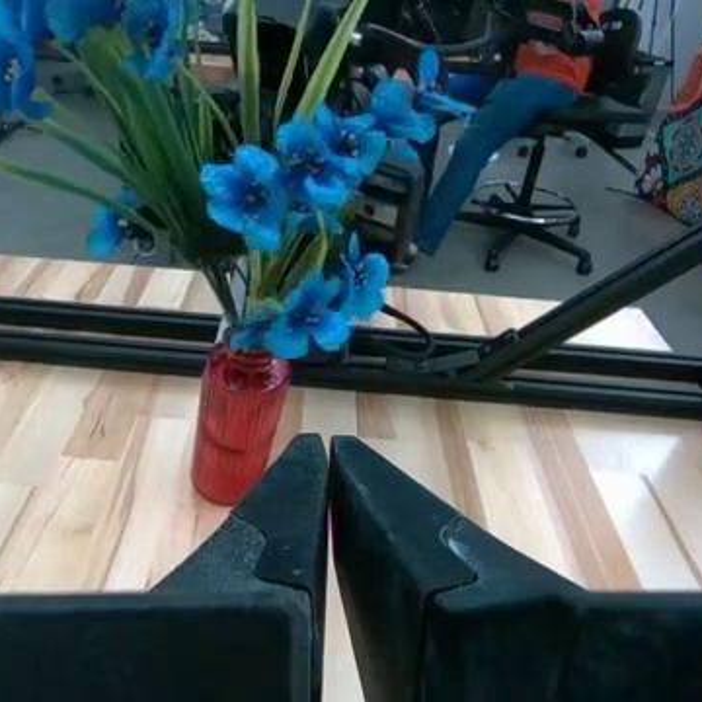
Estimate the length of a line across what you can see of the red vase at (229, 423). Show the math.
True size: about 5.1 cm
Endpoints: (198, 415), (273, 435)
Apparent size = sqrt((273 - 198)^2 + (435 - 415)^2) = 78 px
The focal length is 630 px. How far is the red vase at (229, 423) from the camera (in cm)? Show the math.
Depth = focal length * true size / apparent size = 630 * 5.1 / 78 = 41.2 cm
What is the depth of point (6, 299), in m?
0.600
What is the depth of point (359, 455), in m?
0.095
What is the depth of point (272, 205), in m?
0.276
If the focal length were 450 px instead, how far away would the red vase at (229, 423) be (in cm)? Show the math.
Depth = focal length * true size / apparent size = 450 * 5.1 / 78 = 29.4 cm
